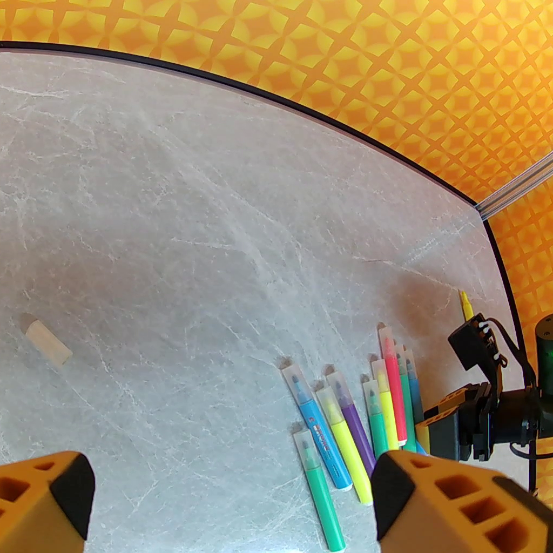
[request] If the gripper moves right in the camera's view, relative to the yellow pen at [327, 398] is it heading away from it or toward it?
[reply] toward it
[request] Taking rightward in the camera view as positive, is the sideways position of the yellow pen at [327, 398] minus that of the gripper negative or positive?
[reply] positive
